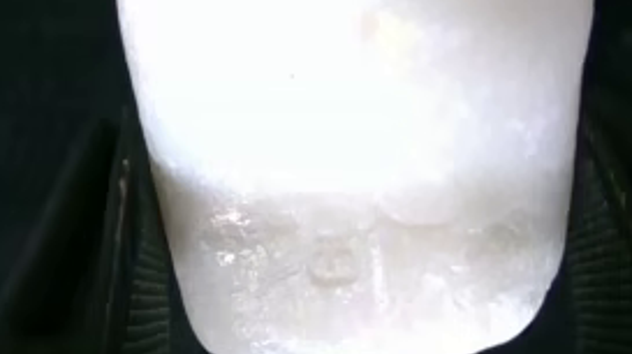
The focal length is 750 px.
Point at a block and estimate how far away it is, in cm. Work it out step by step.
Location: (353, 91)
Opposite edges: (140, 117), (582, 73)
Apparent size = sqrt((582 - 140)^2 + (117 - 73)^2) = 444 px
Real size ≈ 6.2 cm
Depth = focal length * real size / apparent size = 750 * 6.2 / 444 = 10.5 cm
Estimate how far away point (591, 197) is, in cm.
10.4
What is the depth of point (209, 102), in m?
0.101
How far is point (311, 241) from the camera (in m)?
0.113
